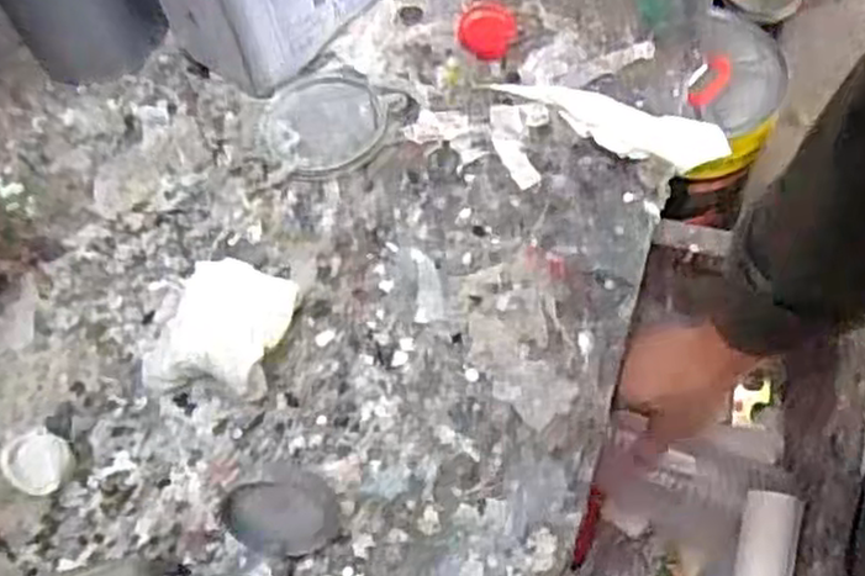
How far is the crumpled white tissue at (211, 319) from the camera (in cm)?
57.4
